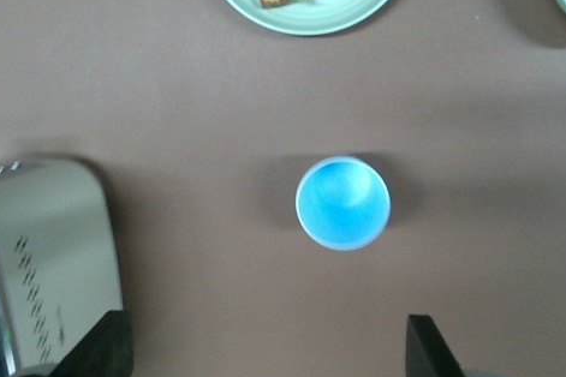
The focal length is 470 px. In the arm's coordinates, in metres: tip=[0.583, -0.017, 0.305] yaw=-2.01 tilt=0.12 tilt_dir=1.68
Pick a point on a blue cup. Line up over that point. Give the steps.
Blue cup: at (341, 195)
Where the gripper would land: (319, 185)
Error right in the image ≈ 0.021 m
Error up in the image ≈ -0.012 m
Image right, in the arm's axes = (cos(yaw), sin(yaw)) = (cos(-2.01), sin(-2.01)) = (-0.425, -0.905)
Image up, in the arm's axes = (-sin(yaw), cos(yaw)) = (0.905, -0.425)
Move = error right · image right + error up · image up = 0.021 · (-0.425, -0.905) + (-0.012) · (0.905, -0.425) = (-0.020, -0.014) m
Goal = tip + move = (0.583, -0.017) + (-0.020, -0.014) = (0.563, -0.031) m
Distance to move = √((-0.020)² + (-0.014)²) = 0.024 m
Lined up to begin with (within 0.02 m)? 0.024 ≥ 0.02, so no
